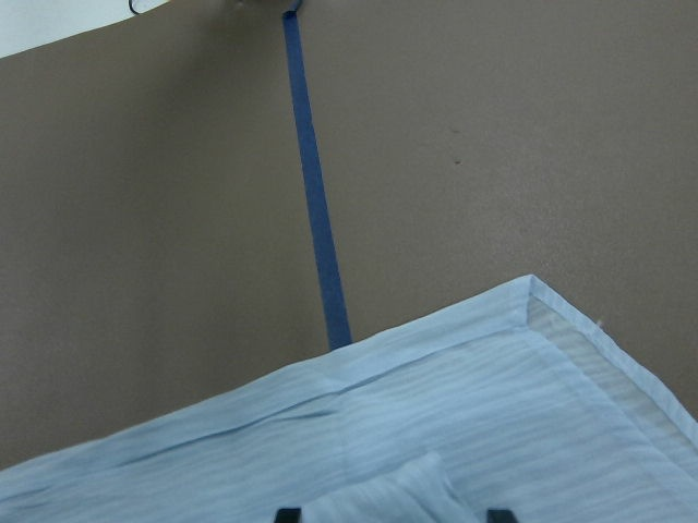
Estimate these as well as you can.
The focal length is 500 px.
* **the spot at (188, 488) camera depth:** 19.9 centimeters
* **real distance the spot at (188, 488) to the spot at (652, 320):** 19.5 centimeters
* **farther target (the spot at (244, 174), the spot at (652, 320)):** the spot at (244, 174)
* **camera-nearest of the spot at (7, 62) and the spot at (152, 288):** the spot at (152, 288)
